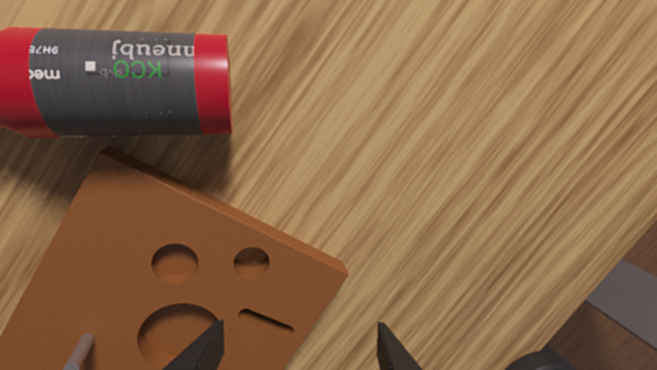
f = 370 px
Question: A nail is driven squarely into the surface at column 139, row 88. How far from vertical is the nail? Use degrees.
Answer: approximately 0 deg

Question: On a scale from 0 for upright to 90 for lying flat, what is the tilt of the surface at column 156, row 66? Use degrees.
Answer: approximately 68 deg

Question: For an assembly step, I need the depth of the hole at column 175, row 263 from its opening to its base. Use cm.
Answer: approximately 1 cm

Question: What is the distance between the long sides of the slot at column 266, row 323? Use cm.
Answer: approximately 1 cm

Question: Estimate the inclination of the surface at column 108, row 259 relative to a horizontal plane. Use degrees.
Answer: approximately 0 deg

